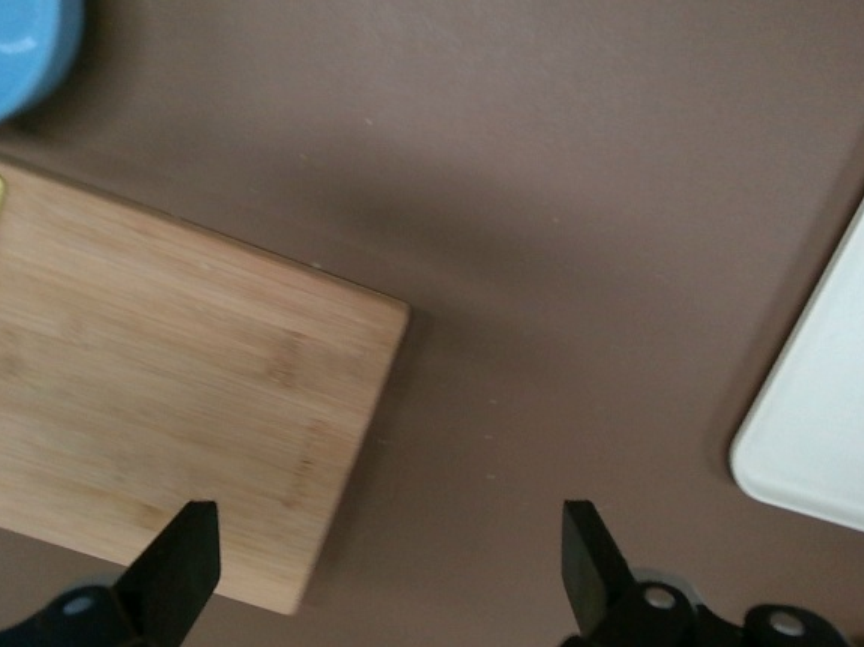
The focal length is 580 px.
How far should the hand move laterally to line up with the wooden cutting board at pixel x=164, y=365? Roughly 147 millimeters to the left.
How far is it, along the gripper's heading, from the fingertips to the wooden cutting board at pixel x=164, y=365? Estimated 181 millimeters.
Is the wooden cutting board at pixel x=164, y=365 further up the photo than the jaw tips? Yes.
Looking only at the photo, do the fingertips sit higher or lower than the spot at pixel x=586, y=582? In the photo, the fingertips appear higher than the spot at pixel x=586, y=582.
